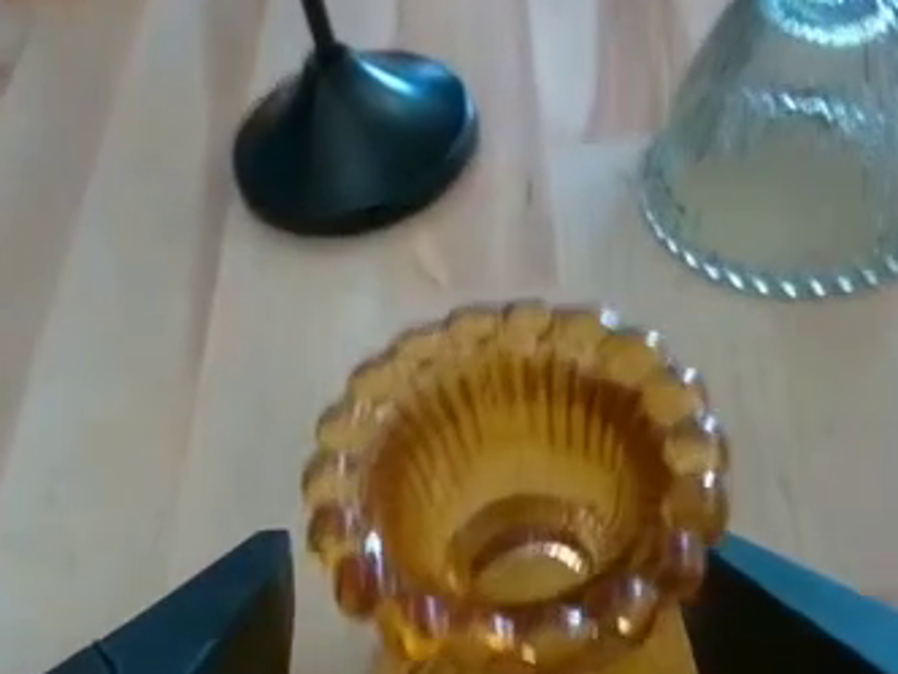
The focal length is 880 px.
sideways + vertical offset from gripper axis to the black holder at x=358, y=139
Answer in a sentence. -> It's 2.8 centimeters to the left and 4.7 centimeters up in the gripper's frame.
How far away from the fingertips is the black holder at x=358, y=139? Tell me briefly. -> 15.4 centimeters in a straight line.
